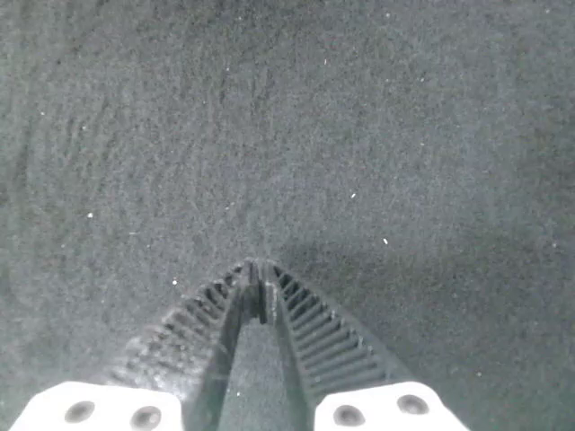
**Question:** Has the spot at pixel (x=139, y=48) got more than 7 centimetres of space between it and the camera? Return a boolean.
**Answer:** true

**Question:** Give me the range from the camera to the spot at pixel (x=467, y=315). Round it. Use a full sentence.
**Answer:** The image puts the spot at pixel (x=467, y=315) at a depth of 16 centimetres.

**Question:** If you measured straight from the spot at pixel (x=139, y=48) to the spot at pixel (x=467, y=315) with a ruler, what would you get? Round it. Use a full sentence.
**Answer:** The distance from the spot at pixel (x=139, y=48) to the spot at pixel (x=467, y=315) is 16 centimetres.

**Question:** Could you estimate how far the spot at pixel (x=401, y=287) is from the camera? Round it. Use a full sentence.
**Answer:** The camera is separated from the spot at pixel (x=401, y=287) by 16 centimetres.

**Question:** 40 centimetres: is the spot at pixel (x=470, y=414) farther than that from the camera? Return a boolean.
**Answer:** false

